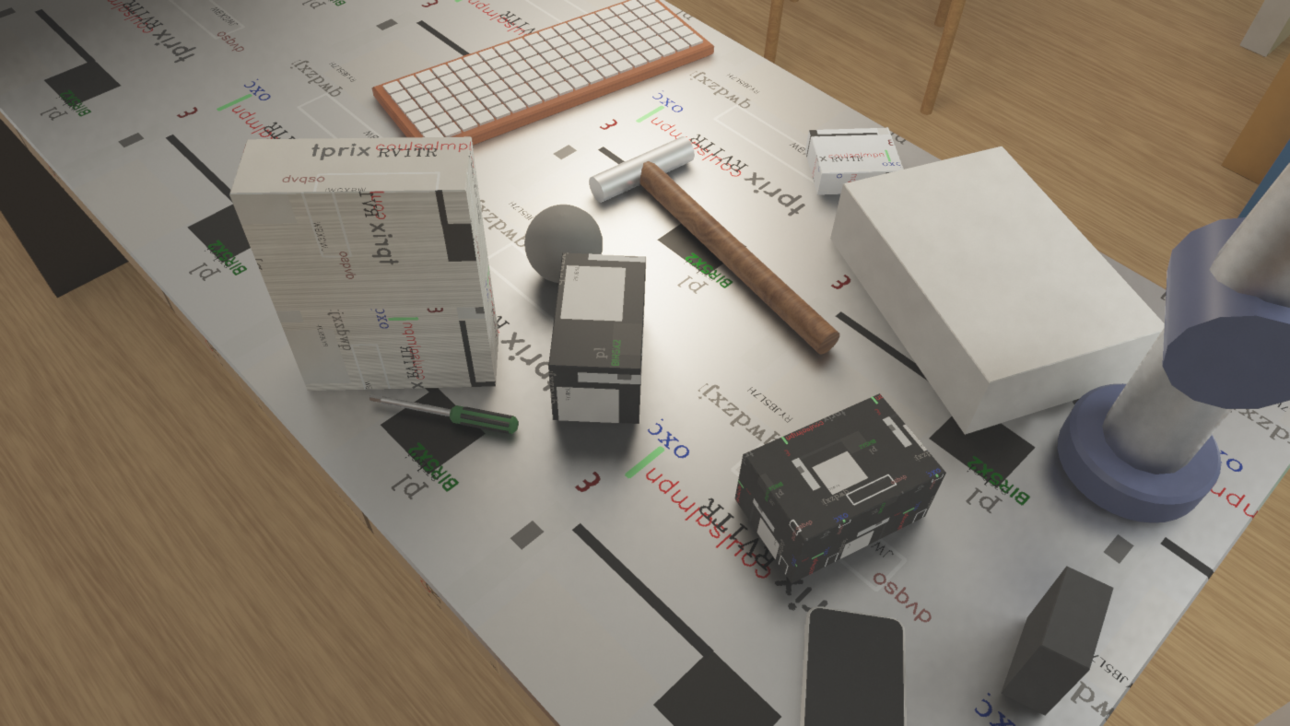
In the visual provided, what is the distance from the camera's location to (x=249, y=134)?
3.334 ft

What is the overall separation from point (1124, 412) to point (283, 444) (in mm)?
1359

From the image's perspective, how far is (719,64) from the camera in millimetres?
1114

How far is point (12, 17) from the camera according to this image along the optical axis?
1.138 metres

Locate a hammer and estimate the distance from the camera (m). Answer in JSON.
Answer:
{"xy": [712, 235], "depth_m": 0.906}

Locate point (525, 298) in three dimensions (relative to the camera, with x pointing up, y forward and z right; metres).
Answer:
(0.057, 0.882, -0.107)

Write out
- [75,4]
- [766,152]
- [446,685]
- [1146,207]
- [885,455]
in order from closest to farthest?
[885,455] → [766,152] → [75,4] → [446,685] → [1146,207]

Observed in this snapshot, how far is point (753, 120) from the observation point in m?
1.051

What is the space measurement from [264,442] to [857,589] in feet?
4.115

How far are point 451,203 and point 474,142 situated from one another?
14.61 inches

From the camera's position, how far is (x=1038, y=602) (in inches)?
26.80

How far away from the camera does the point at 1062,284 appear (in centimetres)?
81.3

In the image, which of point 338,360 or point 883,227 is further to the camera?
point 883,227

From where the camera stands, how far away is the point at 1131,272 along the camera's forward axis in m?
0.922

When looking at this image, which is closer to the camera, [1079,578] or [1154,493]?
[1079,578]

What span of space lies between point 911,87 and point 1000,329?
5.700 ft

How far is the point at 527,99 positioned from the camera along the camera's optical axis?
40.83 inches

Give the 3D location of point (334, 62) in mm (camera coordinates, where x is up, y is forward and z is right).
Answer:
(335, 1098, -346)

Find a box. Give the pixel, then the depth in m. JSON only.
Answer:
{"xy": [373, 259], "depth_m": 0.698}
